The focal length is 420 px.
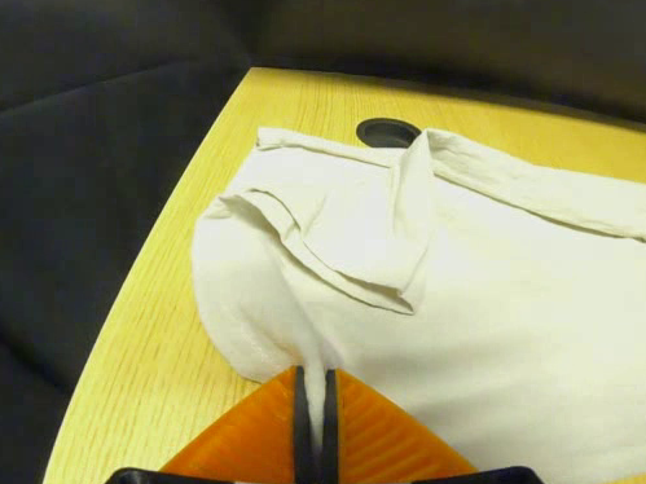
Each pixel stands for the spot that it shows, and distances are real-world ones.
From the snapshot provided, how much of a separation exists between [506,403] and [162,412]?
0.14 meters

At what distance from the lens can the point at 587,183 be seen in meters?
0.28

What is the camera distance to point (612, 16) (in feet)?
0.96

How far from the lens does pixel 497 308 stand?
7.58 inches

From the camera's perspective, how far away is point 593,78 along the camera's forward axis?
36.5cm

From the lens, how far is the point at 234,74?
41.9 centimetres

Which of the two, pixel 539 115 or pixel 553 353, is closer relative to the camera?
pixel 553 353

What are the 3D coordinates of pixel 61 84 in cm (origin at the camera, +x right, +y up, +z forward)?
(-27.9, 18.0, 34.5)

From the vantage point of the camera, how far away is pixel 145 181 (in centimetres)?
46.2

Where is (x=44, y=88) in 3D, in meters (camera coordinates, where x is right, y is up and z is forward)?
(-0.295, 0.173, 0.336)

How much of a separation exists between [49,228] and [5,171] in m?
0.10

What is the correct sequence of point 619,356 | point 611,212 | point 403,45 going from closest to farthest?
1. point 619,356
2. point 611,212
3. point 403,45

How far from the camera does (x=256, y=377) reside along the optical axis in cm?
16.3

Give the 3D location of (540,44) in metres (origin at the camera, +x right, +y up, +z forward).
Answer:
(0.234, 0.231, 0.349)

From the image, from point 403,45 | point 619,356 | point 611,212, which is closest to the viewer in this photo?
point 619,356

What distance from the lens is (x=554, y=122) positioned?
400 millimetres

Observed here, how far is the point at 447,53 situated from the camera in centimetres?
38.2

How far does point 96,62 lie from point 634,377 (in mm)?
524

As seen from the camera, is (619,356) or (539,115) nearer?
(619,356)

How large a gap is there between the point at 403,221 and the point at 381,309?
0.214ft

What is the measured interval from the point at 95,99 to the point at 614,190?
0.51 meters

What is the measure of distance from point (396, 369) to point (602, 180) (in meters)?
0.25

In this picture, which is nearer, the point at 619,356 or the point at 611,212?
the point at 619,356
